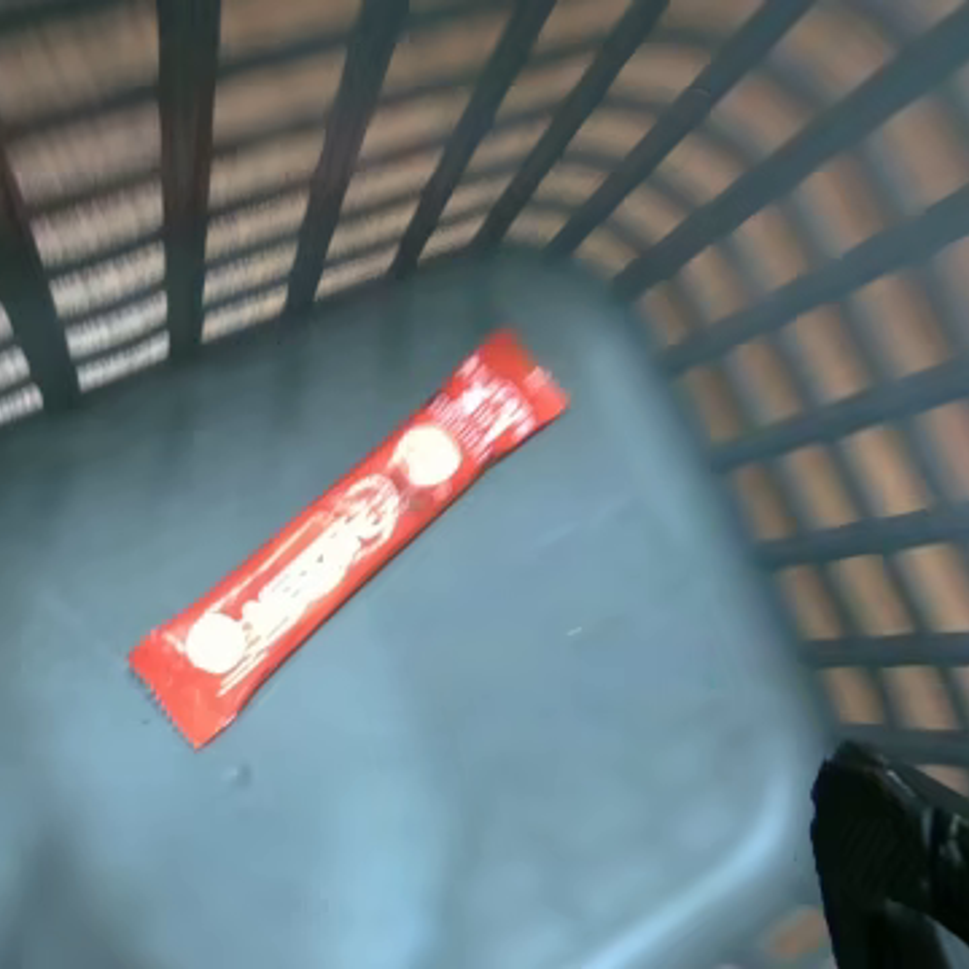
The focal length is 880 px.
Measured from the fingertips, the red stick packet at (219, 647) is 6.1 inches away.
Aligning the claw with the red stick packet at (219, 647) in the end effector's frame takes 1.6 inches left and 2.9 inches down.
